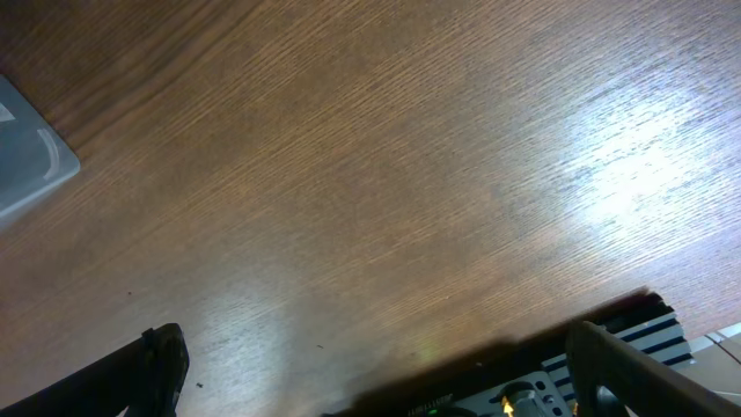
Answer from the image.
Report the horizontal and vertical correction that brings the gripper in line with the container at x=29, y=163.
Options: left by 199 mm / up by 4 mm | right by 199 mm / up by 4 mm

left by 199 mm / up by 4 mm

